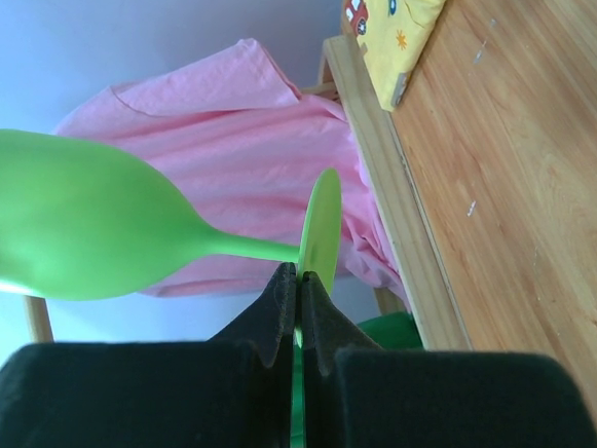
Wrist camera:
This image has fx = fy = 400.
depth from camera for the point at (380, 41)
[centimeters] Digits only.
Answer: 44.1
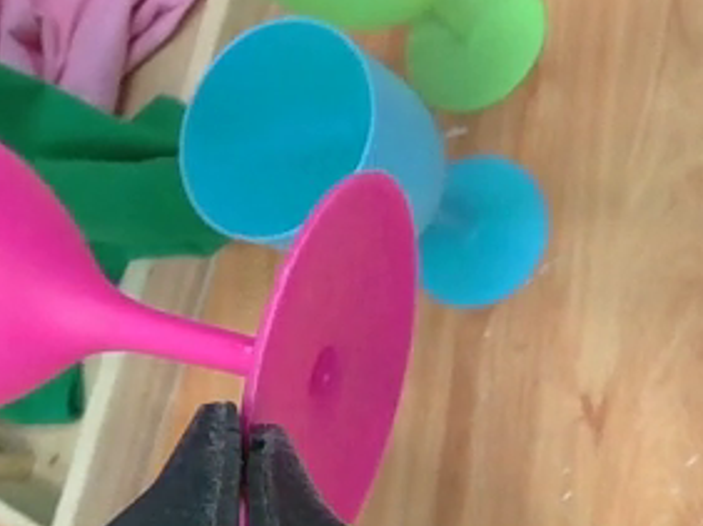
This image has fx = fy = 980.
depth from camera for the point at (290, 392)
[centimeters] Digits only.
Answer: 15.6
